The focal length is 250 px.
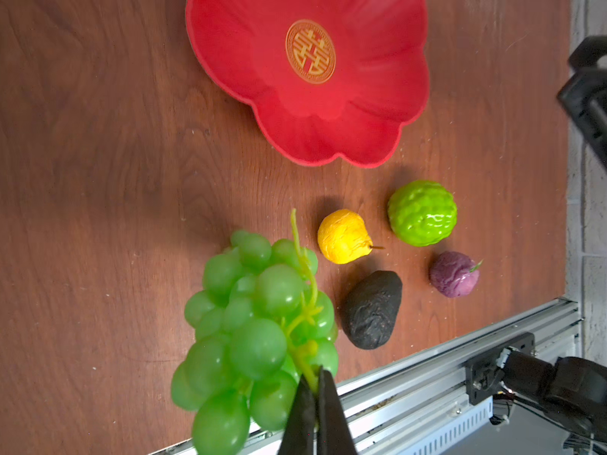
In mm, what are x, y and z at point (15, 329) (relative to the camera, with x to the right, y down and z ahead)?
(-206, 69, 195)

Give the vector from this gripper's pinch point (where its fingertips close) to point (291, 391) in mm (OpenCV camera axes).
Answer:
(-9, 4, 2)

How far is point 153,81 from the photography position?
0.732ft

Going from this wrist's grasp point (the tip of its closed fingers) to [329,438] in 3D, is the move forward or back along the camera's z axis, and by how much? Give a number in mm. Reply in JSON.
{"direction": "back", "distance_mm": 31}

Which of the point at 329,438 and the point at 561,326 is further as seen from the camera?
the point at 561,326

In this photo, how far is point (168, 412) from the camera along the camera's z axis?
234 mm

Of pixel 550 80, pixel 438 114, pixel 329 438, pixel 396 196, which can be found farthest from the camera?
pixel 550 80

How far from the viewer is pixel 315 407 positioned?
0.074m

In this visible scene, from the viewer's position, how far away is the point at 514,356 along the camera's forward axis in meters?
0.405

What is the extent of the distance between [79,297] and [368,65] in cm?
35.1

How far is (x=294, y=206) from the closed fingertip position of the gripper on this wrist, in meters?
0.197

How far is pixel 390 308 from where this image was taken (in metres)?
0.262

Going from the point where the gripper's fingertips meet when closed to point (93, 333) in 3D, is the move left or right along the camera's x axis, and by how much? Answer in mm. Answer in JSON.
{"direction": "left", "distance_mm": 171}

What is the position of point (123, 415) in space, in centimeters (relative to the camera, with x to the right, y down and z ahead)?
(-15.1, 14.8, 22.1)

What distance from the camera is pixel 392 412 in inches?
13.57

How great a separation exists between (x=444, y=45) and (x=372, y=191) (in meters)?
0.234

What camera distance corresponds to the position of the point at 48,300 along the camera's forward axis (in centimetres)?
20.1

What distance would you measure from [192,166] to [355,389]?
31.0cm

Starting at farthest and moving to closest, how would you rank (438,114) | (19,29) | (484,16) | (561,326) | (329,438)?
(561,326)
(484,16)
(438,114)
(19,29)
(329,438)

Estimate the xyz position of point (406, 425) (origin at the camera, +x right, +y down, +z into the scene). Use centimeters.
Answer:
(15.0, 26.8, 35.4)

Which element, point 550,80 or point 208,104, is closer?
point 208,104

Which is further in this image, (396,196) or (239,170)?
(396,196)

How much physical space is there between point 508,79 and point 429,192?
1.065 feet

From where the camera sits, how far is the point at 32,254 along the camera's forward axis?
0.197 meters

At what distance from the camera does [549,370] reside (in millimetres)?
363

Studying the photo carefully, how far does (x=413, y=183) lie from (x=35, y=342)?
36.1cm

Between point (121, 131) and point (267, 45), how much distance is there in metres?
0.149
